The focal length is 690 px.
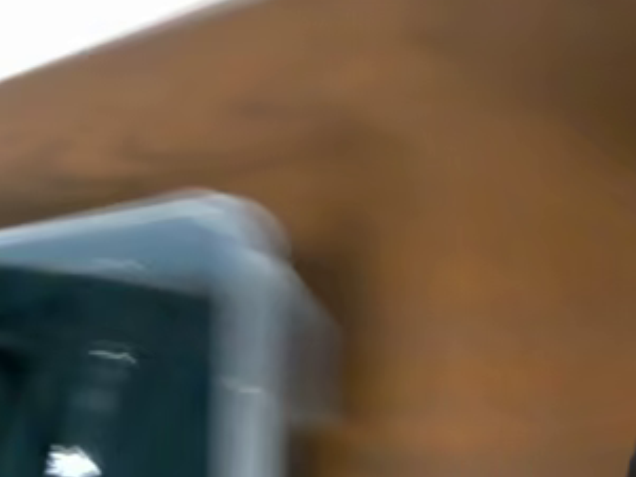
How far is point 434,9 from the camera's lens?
45.7cm

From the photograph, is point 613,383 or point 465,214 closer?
point 613,383

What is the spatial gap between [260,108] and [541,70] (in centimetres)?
18.9

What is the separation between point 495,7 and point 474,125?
0.084 m

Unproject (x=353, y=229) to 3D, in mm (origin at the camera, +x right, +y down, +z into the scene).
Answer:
(22, -6, 429)

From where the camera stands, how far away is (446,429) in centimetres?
37.0

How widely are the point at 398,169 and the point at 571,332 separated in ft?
0.459

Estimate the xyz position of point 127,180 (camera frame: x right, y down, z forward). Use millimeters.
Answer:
(-144, -44, 511)

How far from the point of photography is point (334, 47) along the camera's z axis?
0.478 m

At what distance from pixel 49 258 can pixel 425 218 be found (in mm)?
215

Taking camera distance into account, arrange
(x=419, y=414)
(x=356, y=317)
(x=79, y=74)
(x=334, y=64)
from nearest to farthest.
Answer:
(x=419, y=414)
(x=356, y=317)
(x=334, y=64)
(x=79, y=74)

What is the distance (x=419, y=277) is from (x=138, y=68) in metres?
0.295

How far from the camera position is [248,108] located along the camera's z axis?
0.491 metres

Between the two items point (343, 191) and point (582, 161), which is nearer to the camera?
point (582, 161)

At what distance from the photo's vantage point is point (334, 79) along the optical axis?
0.470 metres

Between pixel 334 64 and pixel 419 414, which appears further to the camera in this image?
pixel 334 64

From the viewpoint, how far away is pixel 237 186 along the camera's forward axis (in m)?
0.472

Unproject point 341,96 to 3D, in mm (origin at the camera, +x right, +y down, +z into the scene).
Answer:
(15, -97, 464)

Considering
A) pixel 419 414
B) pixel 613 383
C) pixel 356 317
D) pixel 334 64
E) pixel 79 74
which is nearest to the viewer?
pixel 613 383

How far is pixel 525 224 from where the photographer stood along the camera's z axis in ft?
1.279

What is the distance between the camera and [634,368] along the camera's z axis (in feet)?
1.137

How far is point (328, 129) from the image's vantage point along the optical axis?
18.06 inches

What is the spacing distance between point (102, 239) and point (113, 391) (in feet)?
0.244
